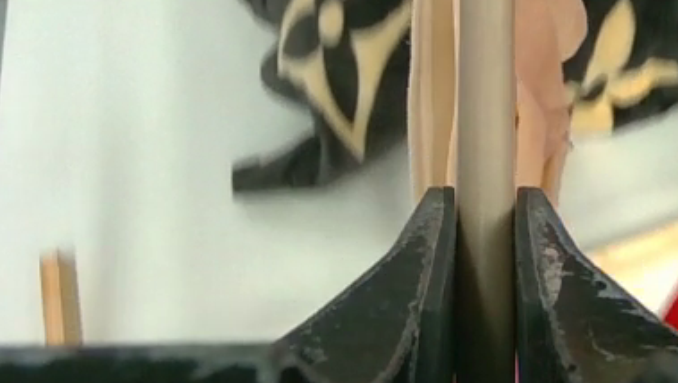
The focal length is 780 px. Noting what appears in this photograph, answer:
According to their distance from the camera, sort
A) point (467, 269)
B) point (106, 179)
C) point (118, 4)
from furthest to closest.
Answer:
point (118, 4), point (106, 179), point (467, 269)

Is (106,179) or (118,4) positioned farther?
(118,4)

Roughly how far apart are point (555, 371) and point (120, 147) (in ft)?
1.95

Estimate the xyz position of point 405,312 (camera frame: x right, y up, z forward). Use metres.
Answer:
(0.008, -0.014, 0.092)

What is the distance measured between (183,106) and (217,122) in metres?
0.03

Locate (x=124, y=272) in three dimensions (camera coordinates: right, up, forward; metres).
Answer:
(-0.145, -0.054, 0.589)

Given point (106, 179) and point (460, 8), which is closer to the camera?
point (460, 8)

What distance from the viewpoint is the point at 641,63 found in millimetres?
507

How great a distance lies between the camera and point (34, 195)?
0.63 m

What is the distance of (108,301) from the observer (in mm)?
582

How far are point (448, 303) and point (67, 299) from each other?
501mm

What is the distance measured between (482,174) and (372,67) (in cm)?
35.2

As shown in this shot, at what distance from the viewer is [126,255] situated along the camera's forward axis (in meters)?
0.59

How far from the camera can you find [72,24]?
0.69 m

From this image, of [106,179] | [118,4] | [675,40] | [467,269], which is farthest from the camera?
[118,4]

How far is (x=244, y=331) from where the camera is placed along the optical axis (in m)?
0.56

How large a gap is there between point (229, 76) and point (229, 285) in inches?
6.86

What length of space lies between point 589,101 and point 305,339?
493mm

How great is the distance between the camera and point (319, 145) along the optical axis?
1.765 feet

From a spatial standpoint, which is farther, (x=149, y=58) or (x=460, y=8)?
(x=149, y=58)

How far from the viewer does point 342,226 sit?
577 millimetres

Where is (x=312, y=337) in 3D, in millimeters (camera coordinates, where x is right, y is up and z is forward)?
(-2, -15, 88)

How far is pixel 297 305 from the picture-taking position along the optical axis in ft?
1.83
